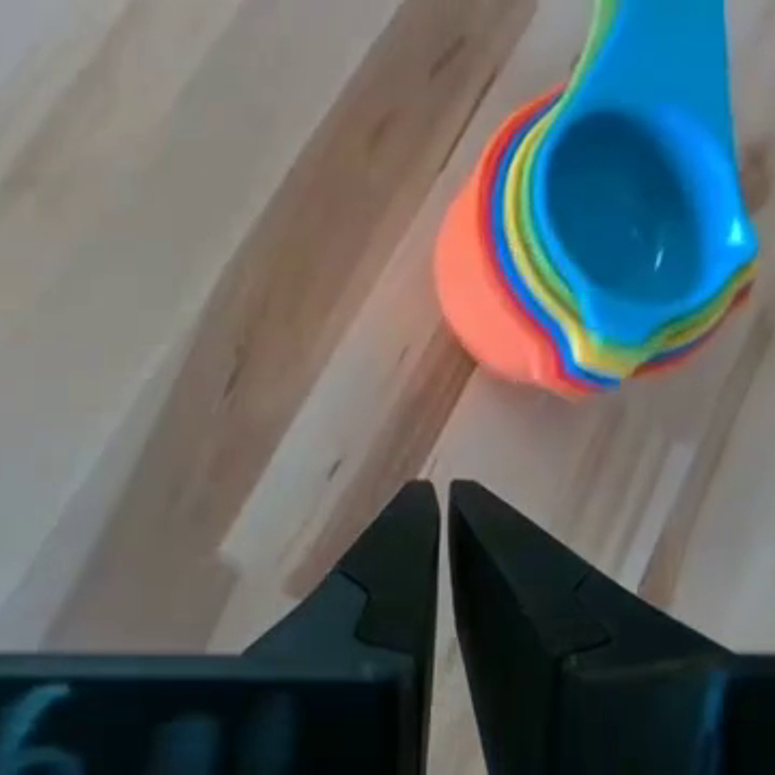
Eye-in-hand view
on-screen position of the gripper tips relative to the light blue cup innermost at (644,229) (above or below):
below
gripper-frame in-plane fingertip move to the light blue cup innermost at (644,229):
right: 0.061 metres, then up: 0.033 metres
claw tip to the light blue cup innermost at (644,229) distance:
0.121 metres
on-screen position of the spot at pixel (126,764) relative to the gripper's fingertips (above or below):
below
